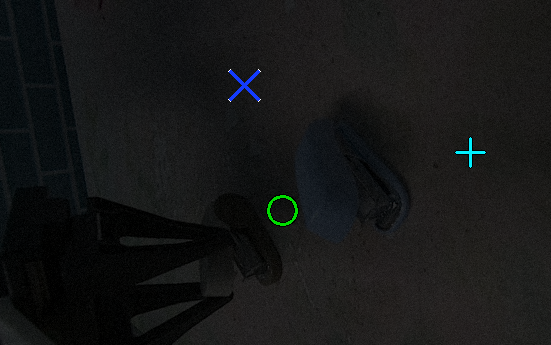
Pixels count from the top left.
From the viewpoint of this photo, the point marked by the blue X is 296 mm away.
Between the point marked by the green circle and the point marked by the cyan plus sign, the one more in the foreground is the point marked by the cyan plus sign.
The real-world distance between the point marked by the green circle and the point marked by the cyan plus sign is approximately 146 mm.
